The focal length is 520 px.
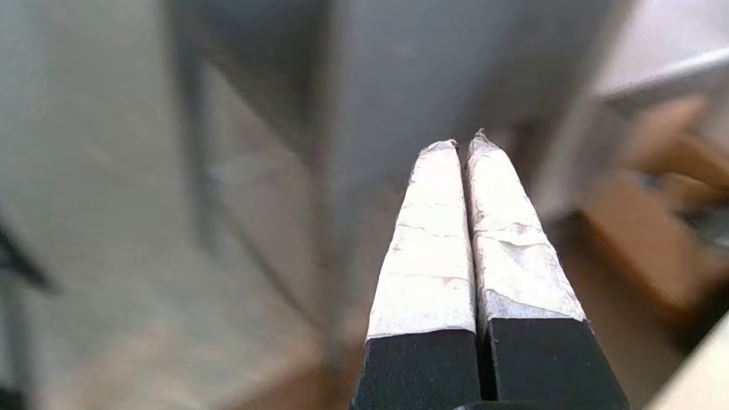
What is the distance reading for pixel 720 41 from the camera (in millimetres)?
1057

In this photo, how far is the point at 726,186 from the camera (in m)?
1.082

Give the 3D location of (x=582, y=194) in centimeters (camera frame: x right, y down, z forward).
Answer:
(48.4, -2.4, 110.3)

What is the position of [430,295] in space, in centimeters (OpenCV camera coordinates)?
(1.1, 1.5, 8.6)

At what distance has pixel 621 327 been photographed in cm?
110.1

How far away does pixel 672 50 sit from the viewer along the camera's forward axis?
3.334ft

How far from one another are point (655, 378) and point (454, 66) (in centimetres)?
91.2

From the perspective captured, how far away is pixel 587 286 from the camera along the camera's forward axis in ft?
3.836

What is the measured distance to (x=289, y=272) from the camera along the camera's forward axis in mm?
1098

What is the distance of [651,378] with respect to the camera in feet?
3.361

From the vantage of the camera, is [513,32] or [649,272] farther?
[649,272]

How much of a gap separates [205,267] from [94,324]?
21.1 cm

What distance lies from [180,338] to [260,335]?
13.9 centimetres

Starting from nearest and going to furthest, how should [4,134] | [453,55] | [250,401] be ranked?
1. [453,55]
2. [250,401]
3. [4,134]

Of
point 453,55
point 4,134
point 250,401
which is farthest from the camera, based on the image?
point 4,134

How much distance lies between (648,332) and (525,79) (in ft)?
2.717

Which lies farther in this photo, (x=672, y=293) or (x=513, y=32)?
(x=672, y=293)

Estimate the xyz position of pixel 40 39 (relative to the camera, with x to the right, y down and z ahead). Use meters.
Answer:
(-0.923, -0.476, 1.545)

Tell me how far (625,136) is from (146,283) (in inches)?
39.08

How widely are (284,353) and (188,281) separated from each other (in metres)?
0.245

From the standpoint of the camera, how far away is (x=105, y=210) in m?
1.149

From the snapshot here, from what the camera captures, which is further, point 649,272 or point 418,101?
point 649,272

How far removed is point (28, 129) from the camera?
50.81 inches
